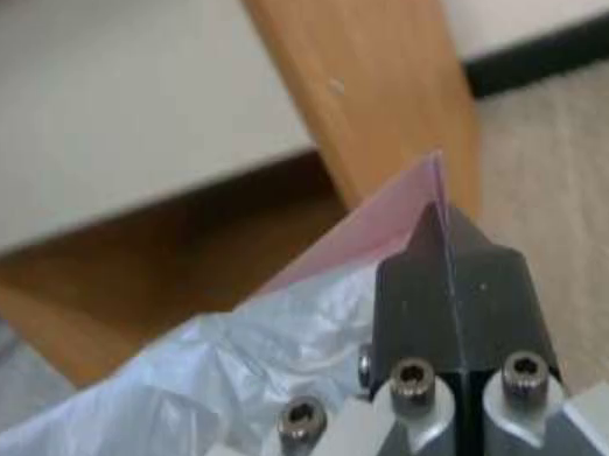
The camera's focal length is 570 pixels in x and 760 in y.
Question: Estimate, in the real 3D scene, the distance from point (411,81) to point (127,79). No need to be exact.
Answer: 25 cm

Question: Could you tell me how far apart point (53,183) and point (606,205) really are? No need to be exact.
Answer: 53 cm

Question: distance from camera to point (53,183)? No need to be exact.
Answer: 46 cm

Question: Measure how far point (410,39) and point (189,280) are from each other. No need to be exact.
Answer: 38 cm

Question: Given point (189,280) and point (411,81), return the one closer to the camera.
Answer: point (411,81)

Question: In this picture, how far from the camera is point (410,39)? No need to be exact.
Answer: 53 cm

Question: depth from camera for point (606,205)
No need to be exact.
Answer: 58 cm

